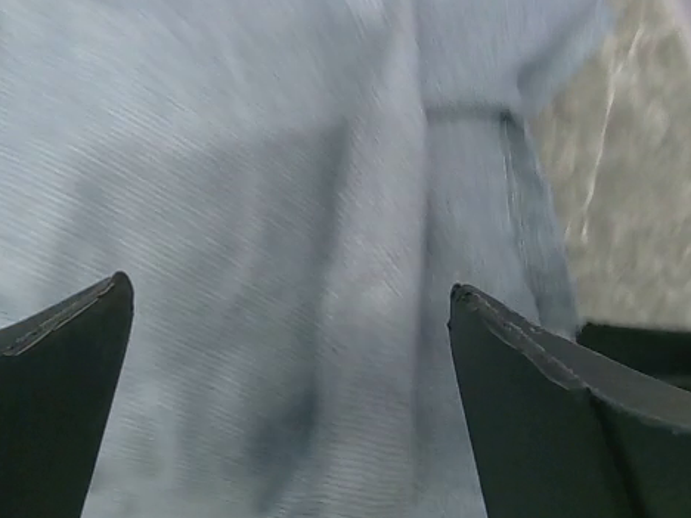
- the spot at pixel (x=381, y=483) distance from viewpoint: 21.1 cm
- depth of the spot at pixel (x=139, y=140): 19.9 cm
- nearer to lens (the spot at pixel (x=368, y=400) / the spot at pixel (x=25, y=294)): the spot at pixel (x=25, y=294)
